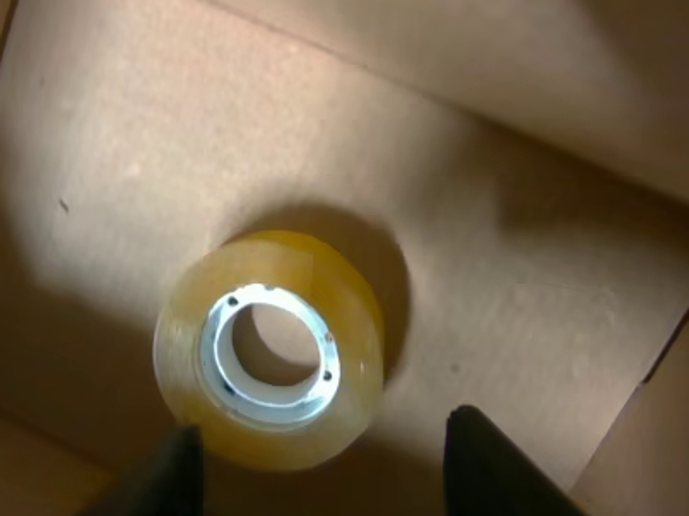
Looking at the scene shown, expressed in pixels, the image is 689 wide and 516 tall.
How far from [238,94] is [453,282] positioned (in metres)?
0.071

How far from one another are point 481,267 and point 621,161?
39 mm

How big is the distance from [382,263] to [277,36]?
0.200ft

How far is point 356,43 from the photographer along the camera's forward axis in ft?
0.388

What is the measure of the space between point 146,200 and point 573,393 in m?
0.120

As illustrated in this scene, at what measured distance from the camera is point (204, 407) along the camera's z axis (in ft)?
0.432

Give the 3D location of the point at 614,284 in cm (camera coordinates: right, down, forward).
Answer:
(6.5, 0.6, 13.8)

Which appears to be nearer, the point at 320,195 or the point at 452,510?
the point at 452,510

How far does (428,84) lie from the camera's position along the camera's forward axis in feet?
0.414

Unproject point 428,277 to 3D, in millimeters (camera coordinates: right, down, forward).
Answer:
(21, 5, 141)

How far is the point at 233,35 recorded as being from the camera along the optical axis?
0.133m

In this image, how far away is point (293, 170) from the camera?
13.8 cm

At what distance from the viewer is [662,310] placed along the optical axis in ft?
0.453

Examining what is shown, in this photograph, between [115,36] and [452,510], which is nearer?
[452,510]

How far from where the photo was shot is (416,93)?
13.3 cm

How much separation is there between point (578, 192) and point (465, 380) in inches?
2.12

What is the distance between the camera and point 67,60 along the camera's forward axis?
13.6cm

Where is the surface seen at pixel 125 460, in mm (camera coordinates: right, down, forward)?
(-64, 59, 157)

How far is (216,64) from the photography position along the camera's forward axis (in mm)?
134

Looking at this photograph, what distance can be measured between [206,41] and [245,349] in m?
0.079
